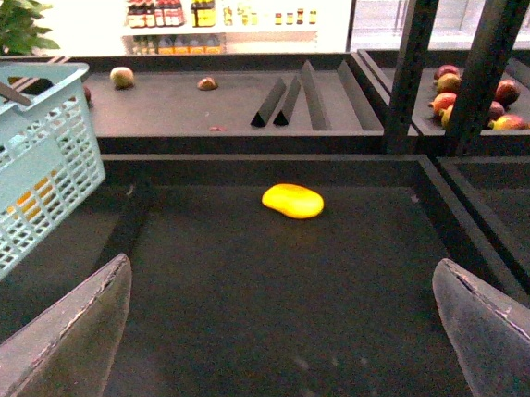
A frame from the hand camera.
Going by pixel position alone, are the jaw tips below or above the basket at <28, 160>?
below
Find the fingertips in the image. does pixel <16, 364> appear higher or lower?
lower
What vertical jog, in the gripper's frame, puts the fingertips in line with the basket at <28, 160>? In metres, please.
down by 0.125 metres
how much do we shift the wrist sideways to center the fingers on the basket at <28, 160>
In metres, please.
left by 0.282 metres
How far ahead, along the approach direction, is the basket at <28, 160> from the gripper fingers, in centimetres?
32.6 centimetres
